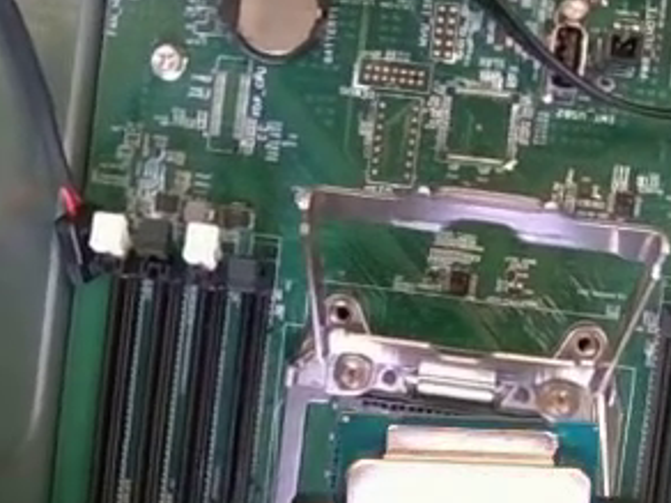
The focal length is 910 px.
**Give me the depth of the socket at 364,382. Report lengths in m. Answer in JSON.**
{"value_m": 0.202}

**Estimate depth: pixel 541,251. Report lengths in m. Answer in JSON.**
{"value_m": 0.204}

**Checking: how far is the socket at 364,382 from pixel 12,329? Report lengths in m. Answer in JSON.**
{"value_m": 0.076}

**Range to pixel 37,235? Report lengths in m. Answer in JSON.**
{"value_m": 0.202}

**Report the point-to-point distance between pixel 456,233 and pixel 228,67. Report lengths in m. Answer in JSON.**
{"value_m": 0.065}

**please estimate depth for pixel 594,357
Report lengths in m. Answer in JSON.**
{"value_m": 0.202}

**Determine whether pixel 456,233 is positioned at a distance of less than 0.4 m from the camera. Answer in JSON.**
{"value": true}

**the camera and pixel 667,455 less than 0.097 m apart? Answer in JSON.**
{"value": false}

